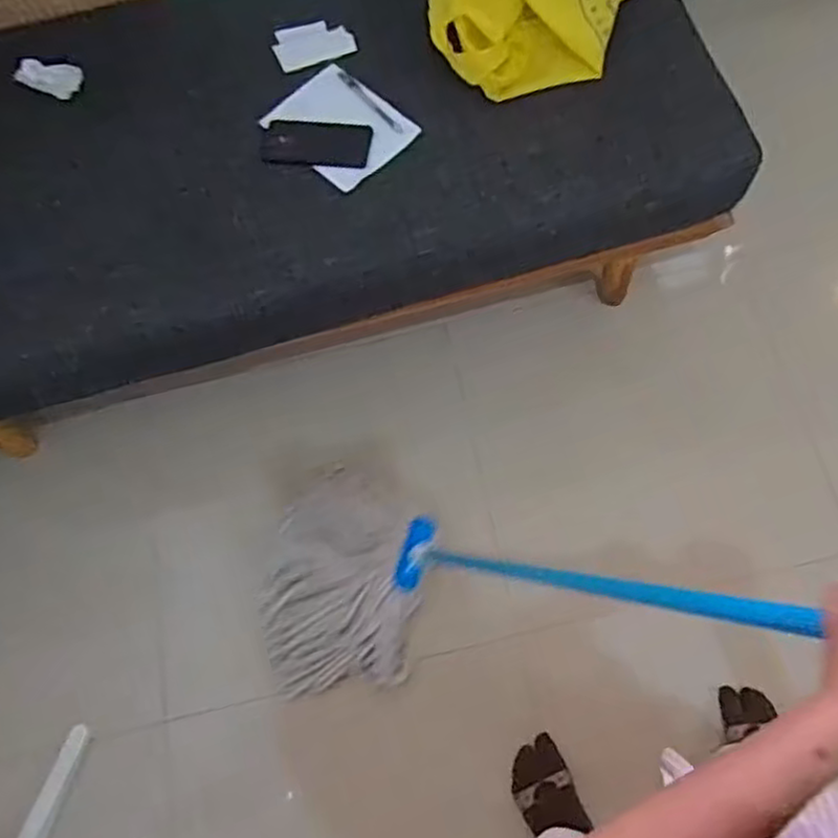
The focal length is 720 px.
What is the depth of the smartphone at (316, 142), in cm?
114.1
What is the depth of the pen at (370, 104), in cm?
116.3
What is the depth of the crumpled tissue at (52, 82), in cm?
118.3
